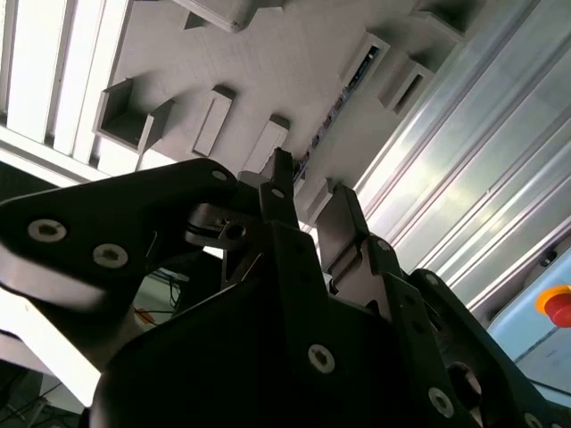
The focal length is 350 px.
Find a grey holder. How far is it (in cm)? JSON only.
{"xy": [134, 129], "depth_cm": 26.9}
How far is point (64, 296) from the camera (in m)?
0.064
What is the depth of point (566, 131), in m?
0.271
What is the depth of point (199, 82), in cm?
26.5
